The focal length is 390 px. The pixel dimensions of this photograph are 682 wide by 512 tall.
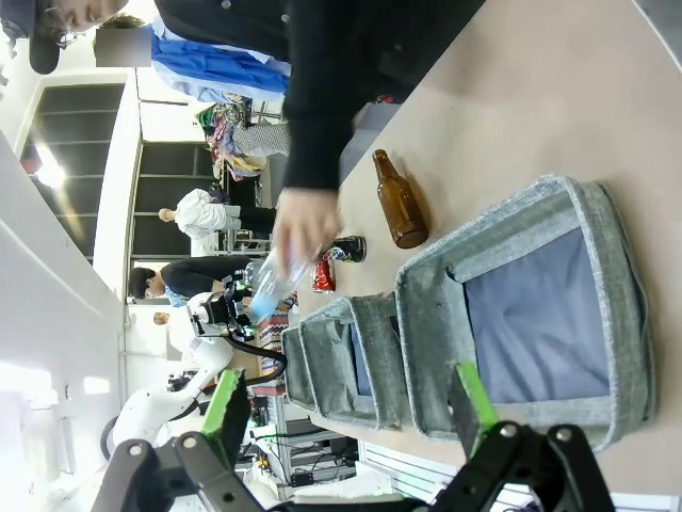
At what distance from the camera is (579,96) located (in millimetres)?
306

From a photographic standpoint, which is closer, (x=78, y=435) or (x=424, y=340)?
(x=424, y=340)

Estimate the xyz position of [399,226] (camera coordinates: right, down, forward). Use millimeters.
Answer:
(86, -56, 573)

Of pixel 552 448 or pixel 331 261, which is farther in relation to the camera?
pixel 331 261

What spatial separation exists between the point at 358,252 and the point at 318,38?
0.434 meters

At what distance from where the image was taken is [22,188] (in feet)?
7.127

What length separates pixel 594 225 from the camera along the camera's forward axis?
238 mm

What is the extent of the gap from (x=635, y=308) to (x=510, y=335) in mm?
180

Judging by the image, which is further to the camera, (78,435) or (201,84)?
(78,435)

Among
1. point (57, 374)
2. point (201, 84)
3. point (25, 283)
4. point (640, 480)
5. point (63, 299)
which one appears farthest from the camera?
point (63, 299)

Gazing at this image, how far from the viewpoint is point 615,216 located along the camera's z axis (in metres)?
0.268

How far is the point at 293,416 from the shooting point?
2613 millimetres

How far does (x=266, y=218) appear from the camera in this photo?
4855 mm

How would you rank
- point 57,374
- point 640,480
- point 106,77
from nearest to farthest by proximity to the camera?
point 640,480 → point 57,374 → point 106,77

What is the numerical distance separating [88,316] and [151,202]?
2.784m

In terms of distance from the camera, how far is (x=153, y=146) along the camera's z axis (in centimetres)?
623.1

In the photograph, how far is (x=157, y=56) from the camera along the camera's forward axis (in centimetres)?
127.1

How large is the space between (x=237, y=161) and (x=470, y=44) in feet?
8.518

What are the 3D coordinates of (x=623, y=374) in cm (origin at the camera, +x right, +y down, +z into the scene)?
(20.4, 8.0, 21.5)

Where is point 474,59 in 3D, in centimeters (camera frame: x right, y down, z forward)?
(18.0, -27.6, 44.7)

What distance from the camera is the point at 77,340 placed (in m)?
3.396

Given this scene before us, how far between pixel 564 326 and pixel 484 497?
0.322 meters

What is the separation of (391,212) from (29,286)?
10.267 ft
